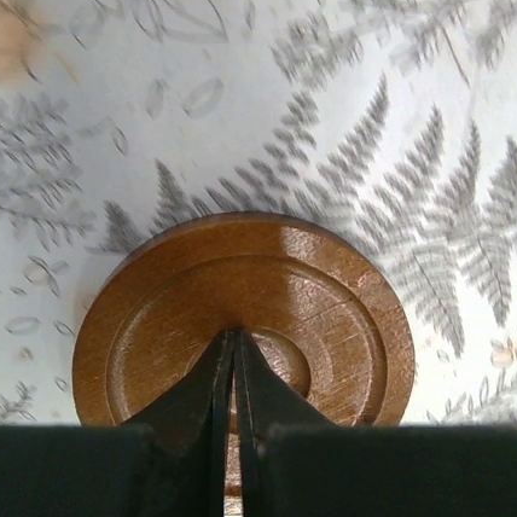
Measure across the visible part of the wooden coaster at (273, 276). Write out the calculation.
Real span ≈ 9.8 cm
Opposite edges: (85, 319), (405, 319)
Apparent span = 405 - 85 = 320 px
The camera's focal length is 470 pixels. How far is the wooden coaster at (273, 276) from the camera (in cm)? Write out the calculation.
Depth = focal length · real span / apparent span = 470 · 9.8 / 320 = 14.4 cm
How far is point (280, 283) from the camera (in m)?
0.140
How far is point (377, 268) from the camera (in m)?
0.150
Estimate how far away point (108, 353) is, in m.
0.145
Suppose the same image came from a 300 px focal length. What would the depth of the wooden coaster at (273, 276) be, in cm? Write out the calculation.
Depth = focal length · real span / apparent span = 300 · 9.8 / 320 = 9.2 cm
